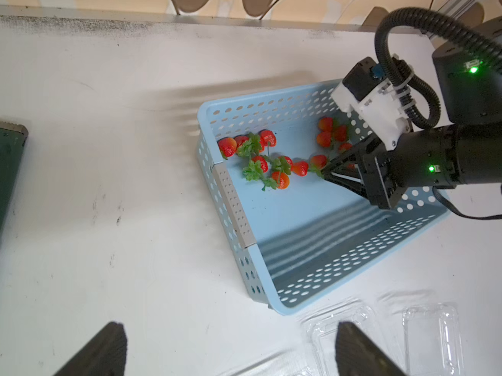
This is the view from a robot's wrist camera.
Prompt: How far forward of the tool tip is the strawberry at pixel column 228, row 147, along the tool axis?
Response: 26.0 centimetres.

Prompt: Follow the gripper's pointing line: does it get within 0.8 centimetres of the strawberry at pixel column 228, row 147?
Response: No

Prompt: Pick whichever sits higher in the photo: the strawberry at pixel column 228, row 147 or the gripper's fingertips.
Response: The strawberry at pixel column 228, row 147.

